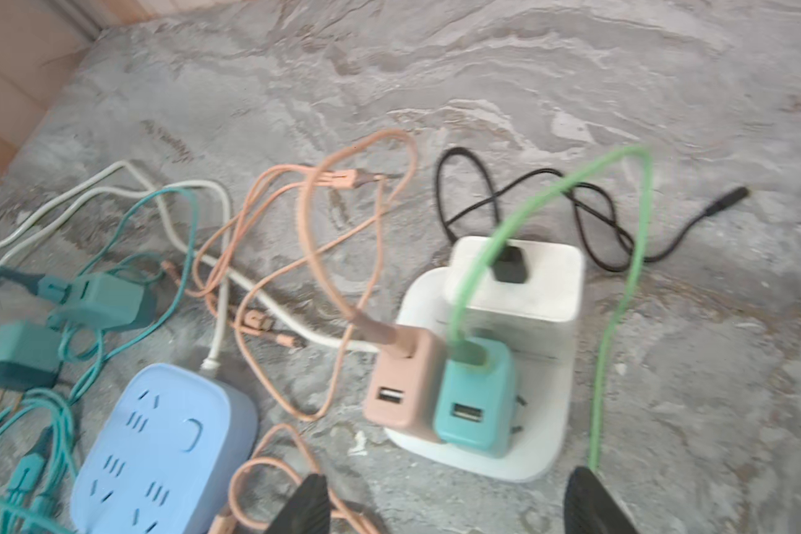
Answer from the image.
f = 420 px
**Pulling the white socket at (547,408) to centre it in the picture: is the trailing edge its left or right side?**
right

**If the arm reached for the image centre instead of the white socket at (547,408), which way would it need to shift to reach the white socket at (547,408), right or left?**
right

